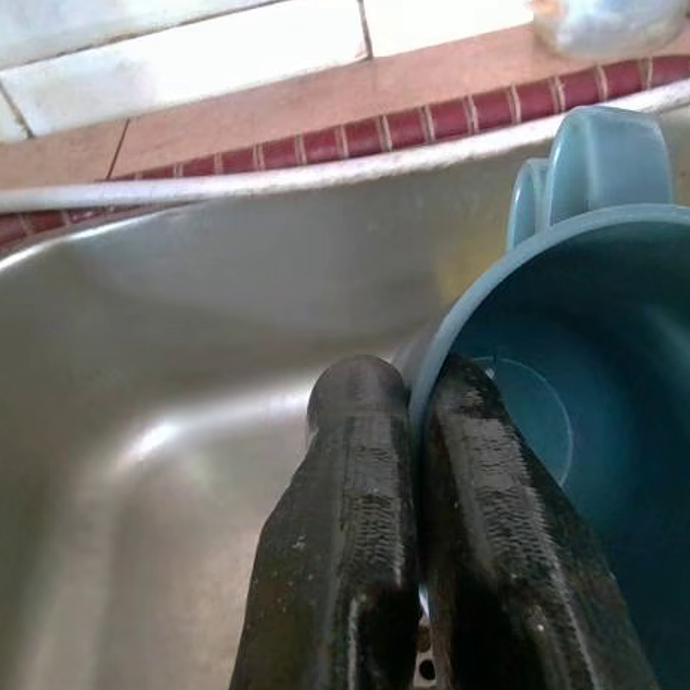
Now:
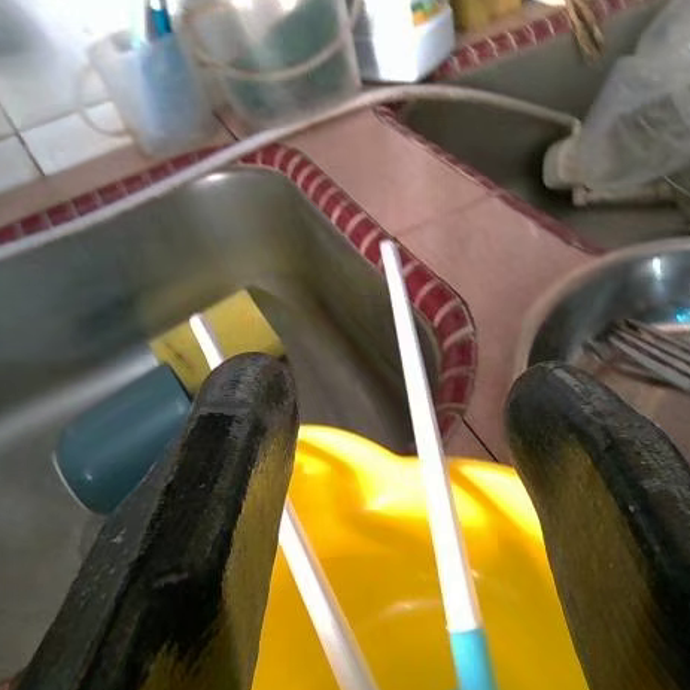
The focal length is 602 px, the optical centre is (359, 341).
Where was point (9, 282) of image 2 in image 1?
[308, 221]
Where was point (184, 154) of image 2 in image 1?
[628, 60]
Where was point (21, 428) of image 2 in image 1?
[263, 409]
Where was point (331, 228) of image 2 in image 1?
out of view
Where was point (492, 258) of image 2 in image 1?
out of view
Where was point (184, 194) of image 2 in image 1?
[616, 134]
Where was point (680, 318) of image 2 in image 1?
out of view
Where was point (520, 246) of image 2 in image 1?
out of view
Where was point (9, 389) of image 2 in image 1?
[261, 357]
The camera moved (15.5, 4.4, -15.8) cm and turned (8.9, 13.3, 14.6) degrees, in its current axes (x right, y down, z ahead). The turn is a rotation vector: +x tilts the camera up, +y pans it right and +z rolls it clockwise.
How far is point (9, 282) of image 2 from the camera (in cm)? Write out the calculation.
Match in image 1: (308, 221)
Lens distortion: small
Without the rotation = (308, 221) rotated by (-8.9, -13.3, -14.6) degrees = (147, 347)
Disparity in x = 147 - 9 = 138 px
Pixels from centre = 147 - 359 = -212 px
Depth = (focal length · move right - pixels from centre · move ahead) / disparity = (602 · 15.5 - (-212) · (-15.8)) / 138 = (9331 - 3349.6) / 138 = 5981.4 / 138 = 43.3 cm
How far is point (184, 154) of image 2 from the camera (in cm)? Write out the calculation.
Match in image 1: (628, 60)
Lens distortion: small
Without the rotation = (628, 60) rotated by (-8.9, -13.3, -14.6) degrees = (407, 144)
Disparity in x = 407 - 184 = 223 px
Pixels from centre = 407 - 359 = 48 px
Depth = (focal length · move right - pixels from centre · move ahead) / disparity = (602 · 15.5 - 48 · (-15.8)) / 223 = (9331 - (-758.4)) / 223 = 10089.4 / 223 = 45.2 cm
